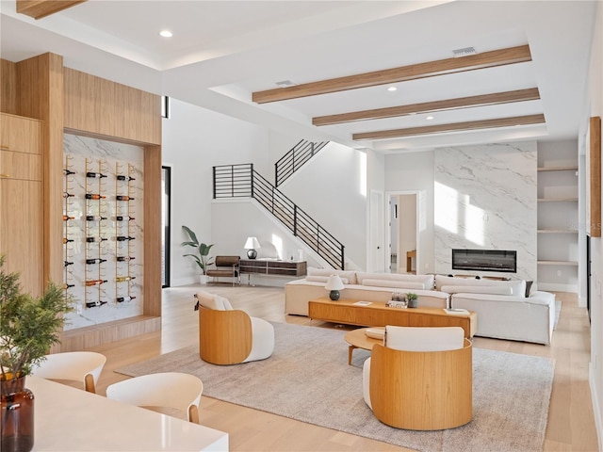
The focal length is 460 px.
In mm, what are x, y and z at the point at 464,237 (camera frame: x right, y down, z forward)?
(3838, 276, 10703)

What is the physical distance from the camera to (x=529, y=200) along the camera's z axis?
32.7ft

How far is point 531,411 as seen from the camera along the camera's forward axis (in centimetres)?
366

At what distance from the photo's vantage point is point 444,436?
10.6 feet

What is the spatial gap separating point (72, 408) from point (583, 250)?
349 inches

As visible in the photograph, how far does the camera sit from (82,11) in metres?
4.35

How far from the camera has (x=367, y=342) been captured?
4.52 meters

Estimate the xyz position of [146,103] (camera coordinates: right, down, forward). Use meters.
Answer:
(-2.14, -1.70, 6.30)

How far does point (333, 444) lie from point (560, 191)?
29.6 feet

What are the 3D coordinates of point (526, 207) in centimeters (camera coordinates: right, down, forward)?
(493, -40, 1001)

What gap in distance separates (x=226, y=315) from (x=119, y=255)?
8.10ft

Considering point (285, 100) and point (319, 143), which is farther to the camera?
point (319, 143)

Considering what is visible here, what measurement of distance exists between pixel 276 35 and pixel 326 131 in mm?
4737

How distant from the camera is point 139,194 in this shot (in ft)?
22.0

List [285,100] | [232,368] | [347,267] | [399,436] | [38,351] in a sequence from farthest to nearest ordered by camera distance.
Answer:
1. [347,267]
2. [285,100]
3. [232,368]
4. [399,436]
5. [38,351]

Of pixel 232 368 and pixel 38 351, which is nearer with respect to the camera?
pixel 38 351

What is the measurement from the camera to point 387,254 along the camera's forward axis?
12.1 m

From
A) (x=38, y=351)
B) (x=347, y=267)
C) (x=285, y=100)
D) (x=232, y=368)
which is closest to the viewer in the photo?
(x=38, y=351)

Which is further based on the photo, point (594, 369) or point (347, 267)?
point (347, 267)

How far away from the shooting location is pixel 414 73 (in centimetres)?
580

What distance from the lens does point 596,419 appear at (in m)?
3.40

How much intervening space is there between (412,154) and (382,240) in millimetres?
2313

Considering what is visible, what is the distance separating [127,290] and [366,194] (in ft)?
20.9
